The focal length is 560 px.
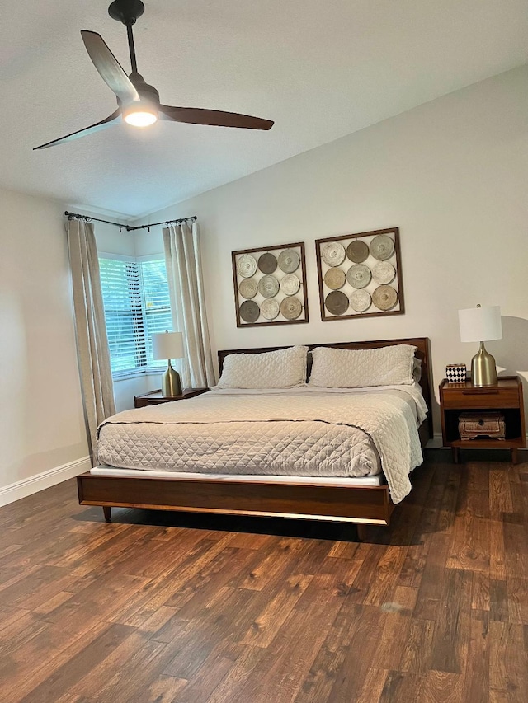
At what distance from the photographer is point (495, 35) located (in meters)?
3.78

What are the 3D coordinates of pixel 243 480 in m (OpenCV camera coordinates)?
(-0.12, 0.75, 3.26)

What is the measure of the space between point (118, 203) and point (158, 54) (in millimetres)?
2501

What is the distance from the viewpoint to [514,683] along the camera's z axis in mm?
1750

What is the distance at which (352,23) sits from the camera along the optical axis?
10.7 feet

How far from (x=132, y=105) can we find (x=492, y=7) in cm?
232

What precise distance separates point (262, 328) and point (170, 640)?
3631 millimetres

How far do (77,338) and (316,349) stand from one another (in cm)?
219

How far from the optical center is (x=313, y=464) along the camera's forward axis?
3.09 m

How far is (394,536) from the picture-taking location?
3.03 meters

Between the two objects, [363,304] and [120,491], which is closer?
[120,491]

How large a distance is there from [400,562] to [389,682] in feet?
3.02

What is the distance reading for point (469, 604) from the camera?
88.9 inches

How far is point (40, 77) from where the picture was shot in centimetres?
312

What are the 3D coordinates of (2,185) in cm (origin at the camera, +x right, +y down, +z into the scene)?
(-206, -131, 441)

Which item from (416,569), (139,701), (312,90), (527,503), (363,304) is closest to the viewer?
(139,701)

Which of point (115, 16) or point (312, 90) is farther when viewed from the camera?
point (312, 90)

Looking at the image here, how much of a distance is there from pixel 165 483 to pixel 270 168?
3295 mm

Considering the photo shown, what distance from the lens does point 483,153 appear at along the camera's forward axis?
459cm

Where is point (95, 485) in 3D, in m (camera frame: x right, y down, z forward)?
(-1.11, 0.89, 3.70)

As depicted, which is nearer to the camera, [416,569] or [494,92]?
[416,569]

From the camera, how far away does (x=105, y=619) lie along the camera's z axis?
2395 millimetres

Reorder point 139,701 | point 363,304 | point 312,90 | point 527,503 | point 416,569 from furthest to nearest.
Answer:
point 363,304 → point 312,90 → point 527,503 → point 416,569 → point 139,701
